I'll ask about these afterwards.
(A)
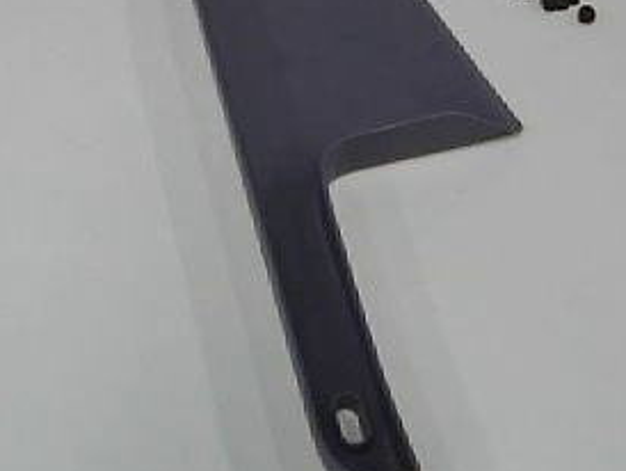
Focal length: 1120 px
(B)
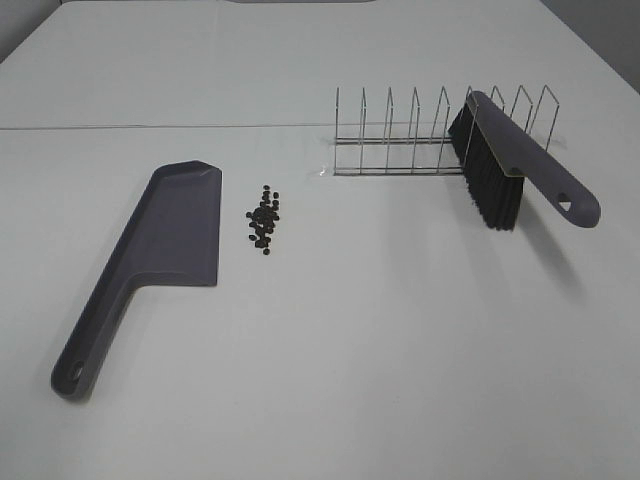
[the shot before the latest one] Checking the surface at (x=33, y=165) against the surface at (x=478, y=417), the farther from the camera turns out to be the surface at (x=33, y=165).
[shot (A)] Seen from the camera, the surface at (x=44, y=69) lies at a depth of 499 mm.
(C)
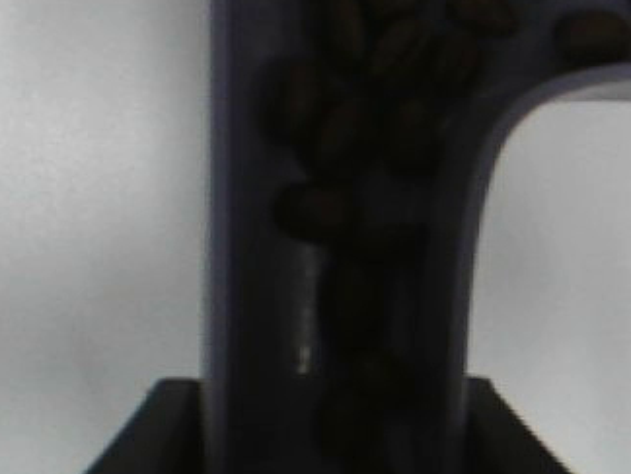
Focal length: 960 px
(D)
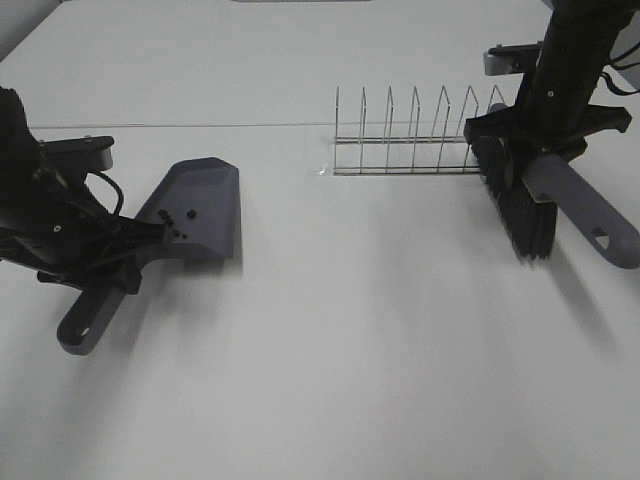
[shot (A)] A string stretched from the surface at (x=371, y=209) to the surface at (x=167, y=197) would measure 82 mm.
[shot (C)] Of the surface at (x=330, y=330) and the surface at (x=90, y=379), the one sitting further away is the surface at (x=90, y=379).
